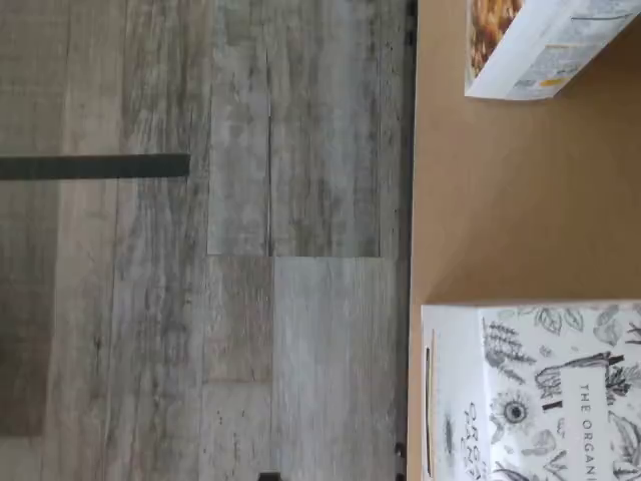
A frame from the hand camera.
- How much distance separates the camera from point (340,49)? (in cm) Leave out the unit.
= 48.1
- Quick check: how far is point (234,213) from point (187,285)? (in cm) Leave out the unit.
= 6.6
- Compared with point (3,126), is point (476,89) closer to the camera? (Y/N)
= Y.
- What distance separates point (234,213) from the camera? (in cm) Leave out the unit.
= 47.1
- Measure point (208,186) to point (340,49), straight line. (in cm) Leave out the unit.
= 15.1
